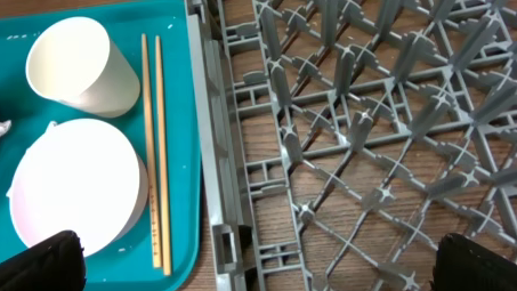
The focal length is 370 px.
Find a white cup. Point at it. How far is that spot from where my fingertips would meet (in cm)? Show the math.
Where the fingertips would meet: pixel (257, 252), depth: about 9.5 cm
White cup: pixel (80, 73), depth: about 31.7 cm
Forward = object depth - fingertip depth = 31.7 - 9.5 = 22.2 cm
Right of the fingertips: about -15.3 cm
Down from the fingertips: about -7.2 cm
Distance = sqrt(forward^2 + right^2 + down^2) = sqrt(22.2^2 + (-15.3)^2 + (-7.2)^2) = 27.9 cm
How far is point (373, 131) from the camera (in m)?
0.33
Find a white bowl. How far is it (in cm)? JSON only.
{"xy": [77, 192], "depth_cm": 34.3}
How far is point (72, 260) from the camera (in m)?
0.09
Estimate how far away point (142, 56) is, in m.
0.40
